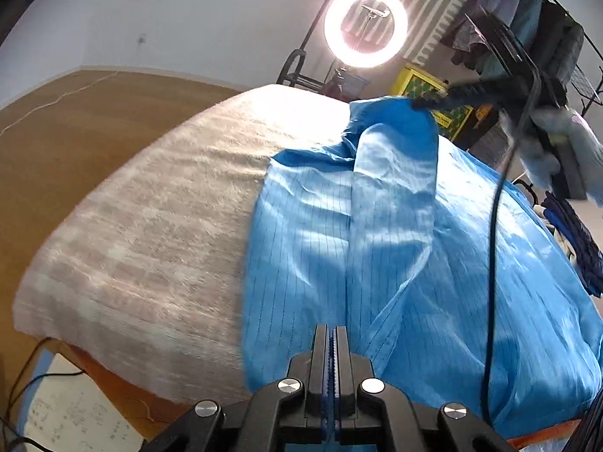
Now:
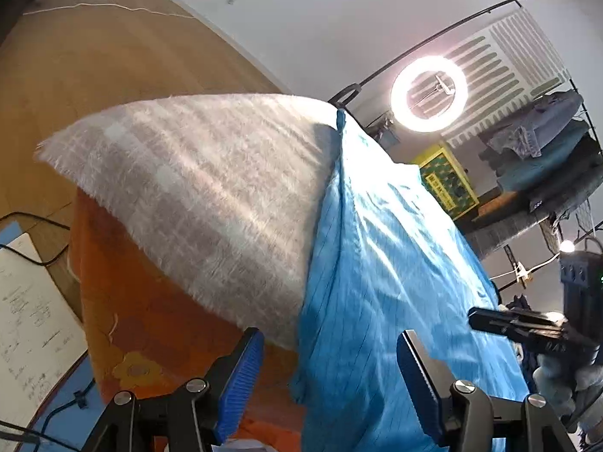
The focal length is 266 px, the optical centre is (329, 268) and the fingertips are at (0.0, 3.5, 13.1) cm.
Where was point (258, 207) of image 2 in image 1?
[175, 283]
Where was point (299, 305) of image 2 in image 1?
[244, 375]
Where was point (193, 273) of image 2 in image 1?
[147, 379]
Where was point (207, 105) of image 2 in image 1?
[111, 190]
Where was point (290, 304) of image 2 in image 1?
[234, 377]
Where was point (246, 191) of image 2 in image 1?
[160, 271]
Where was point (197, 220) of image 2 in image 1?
[122, 336]
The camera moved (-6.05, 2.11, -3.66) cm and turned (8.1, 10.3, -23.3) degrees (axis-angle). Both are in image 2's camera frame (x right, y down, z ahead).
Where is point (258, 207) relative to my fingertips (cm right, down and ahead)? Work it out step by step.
In image 1: (175, 283)
Lens distortion: too large to triangulate
Estimated depth ≈ 14.2 cm
Right of the camera ≈ -3.9 cm
Down from the camera ≈ -3.4 cm
From the fingertips = (right, down, depth) - fingertips = (-3.9, -3.4, 14.2) - (0.0, 3.5, 13.1) = (-3.9, -6.9, 1.1) cm
Would closing now pinch that exact spot? no
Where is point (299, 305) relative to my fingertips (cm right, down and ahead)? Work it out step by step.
In image 1: (244, 375)
Lens distortion: significant, but it mostly cancels in the depth
Without the rotation = (244, 375) rotated by (-8.1, -10.3, 23.3) degrees = (130, 372)
Shift in x = 130 - 299 = -169 px
Pixels from centre = 130 - 329 = -199 px
Depth = (focal length × move right - pixels from centre × move ahead) / shift = (266 × (-6.05) - (-199) × (-3.66)) / (-169) = (-1609.3 - 728.34) / (-169) = -2337.64 / (-169) = 13.8 cm
Right of the camera = (x - centre x) × depth / focal length = (299 - 329) × 13.8 / 266 = -1.6 cm
Down from the camera = (y - centre y) × depth / focal length = (305 - 268) × 13.8 / 266 = 1.9 cm
From the fingertips = (right, down, depth) - fingertips = (-1.6, 1.9, 13.8) - (0.0, 3.5, 13.1) = (-1.6, -1.6, 0.7) cm
Would closing now pinch that exact spot? maybe
